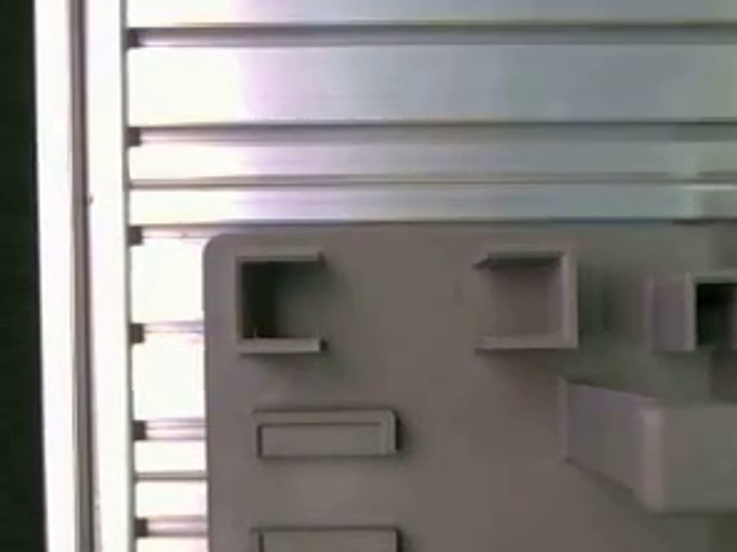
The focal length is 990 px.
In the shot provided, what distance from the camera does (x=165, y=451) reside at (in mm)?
400

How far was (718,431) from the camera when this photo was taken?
0.844 feet

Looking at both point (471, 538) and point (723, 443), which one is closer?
point (723, 443)

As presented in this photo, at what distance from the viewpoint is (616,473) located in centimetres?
32.3

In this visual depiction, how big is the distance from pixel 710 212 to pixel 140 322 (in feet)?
0.779

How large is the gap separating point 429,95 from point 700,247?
0.126 m

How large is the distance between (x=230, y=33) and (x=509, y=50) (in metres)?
0.114

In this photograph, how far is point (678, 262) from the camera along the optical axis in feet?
1.317

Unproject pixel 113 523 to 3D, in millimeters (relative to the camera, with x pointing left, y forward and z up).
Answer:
(105, 396, -102)

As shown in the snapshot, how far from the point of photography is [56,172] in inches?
15.82

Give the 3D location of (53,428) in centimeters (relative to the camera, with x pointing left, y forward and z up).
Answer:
(12.8, 39.5, -6.3)

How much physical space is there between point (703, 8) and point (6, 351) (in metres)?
1.043

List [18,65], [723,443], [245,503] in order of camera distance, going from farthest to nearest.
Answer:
1. [18,65]
2. [245,503]
3. [723,443]

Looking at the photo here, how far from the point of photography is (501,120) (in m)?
0.410

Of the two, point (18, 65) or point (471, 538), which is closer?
point (471, 538)

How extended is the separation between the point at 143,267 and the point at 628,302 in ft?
0.647

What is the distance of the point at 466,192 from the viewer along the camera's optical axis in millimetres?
408

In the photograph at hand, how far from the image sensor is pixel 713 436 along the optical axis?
257 mm

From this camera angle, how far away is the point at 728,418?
0.258 meters

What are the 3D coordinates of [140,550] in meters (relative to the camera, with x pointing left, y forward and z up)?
(0.094, 0.397, -0.114)

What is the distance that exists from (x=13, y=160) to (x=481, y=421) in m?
1.014

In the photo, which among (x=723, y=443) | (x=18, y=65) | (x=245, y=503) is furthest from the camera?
(x=18, y=65)

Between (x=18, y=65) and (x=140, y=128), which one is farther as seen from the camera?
(x=18, y=65)
